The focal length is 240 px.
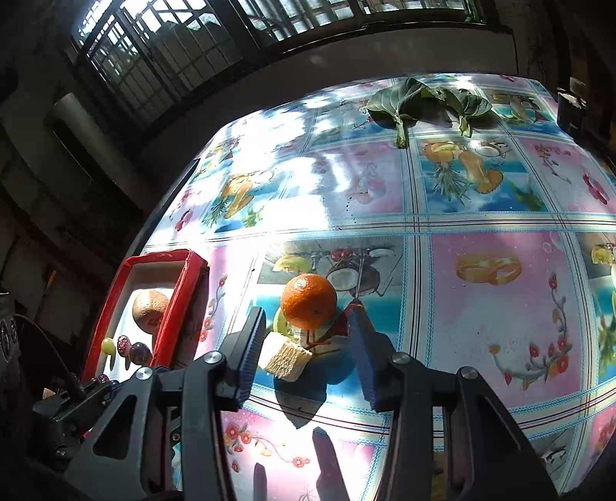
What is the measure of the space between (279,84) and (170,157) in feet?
3.32

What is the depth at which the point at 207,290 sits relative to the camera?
0.23 metres

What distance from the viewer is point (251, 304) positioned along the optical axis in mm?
196

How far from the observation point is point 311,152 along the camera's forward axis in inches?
12.08

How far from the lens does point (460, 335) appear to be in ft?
0.39

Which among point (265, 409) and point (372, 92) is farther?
point (372, 92)

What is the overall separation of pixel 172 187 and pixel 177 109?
1242mm

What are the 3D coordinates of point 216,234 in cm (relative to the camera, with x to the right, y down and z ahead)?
(-11.5, -2.1, 28.2)

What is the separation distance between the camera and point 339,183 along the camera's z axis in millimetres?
243

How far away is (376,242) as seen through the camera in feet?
0.60

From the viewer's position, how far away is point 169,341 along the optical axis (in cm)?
18.2

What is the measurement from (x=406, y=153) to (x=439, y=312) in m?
0.18

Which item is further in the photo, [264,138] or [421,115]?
[264,138]

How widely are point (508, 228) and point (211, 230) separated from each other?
0.33 meters

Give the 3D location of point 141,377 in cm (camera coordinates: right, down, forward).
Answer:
(-5.9, 4.5, 5.9)

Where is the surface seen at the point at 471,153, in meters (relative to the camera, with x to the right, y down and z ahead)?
(0.177, -0.106, 0.196)

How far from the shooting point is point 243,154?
0.41 metres

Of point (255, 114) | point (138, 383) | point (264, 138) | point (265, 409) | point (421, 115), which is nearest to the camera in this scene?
point (138, 383)

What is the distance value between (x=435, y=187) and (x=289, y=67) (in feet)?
3.86

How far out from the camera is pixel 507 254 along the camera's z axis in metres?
0.13

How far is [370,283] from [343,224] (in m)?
0.07

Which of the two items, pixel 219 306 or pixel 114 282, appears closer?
pixel 219 306

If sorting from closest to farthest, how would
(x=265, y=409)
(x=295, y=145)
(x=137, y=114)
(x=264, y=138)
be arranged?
(x=265, y=409)
(x=295, y=145)
(x=264, y=138)
(x=137, y=114)
